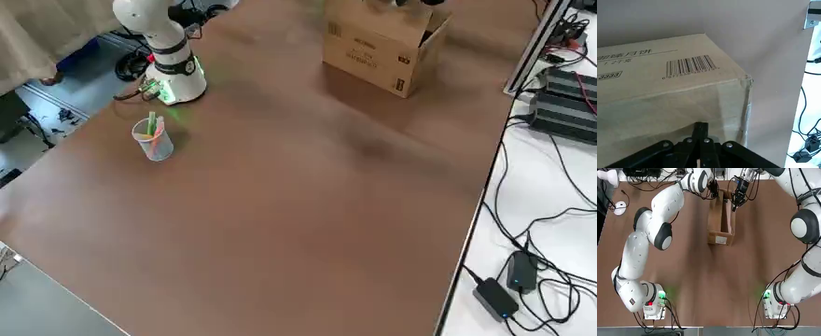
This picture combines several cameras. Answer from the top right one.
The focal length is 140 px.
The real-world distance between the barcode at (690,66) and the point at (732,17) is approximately 19 centimeters.
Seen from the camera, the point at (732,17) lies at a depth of 28 centimeters.
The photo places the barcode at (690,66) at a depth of 16 centimeters.
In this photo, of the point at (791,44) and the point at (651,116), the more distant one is the point at (791,44).
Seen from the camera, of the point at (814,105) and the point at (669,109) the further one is the point at (814,105).
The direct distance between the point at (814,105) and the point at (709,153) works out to 62 centimeters.
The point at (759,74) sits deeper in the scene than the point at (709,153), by 30 centimeters.
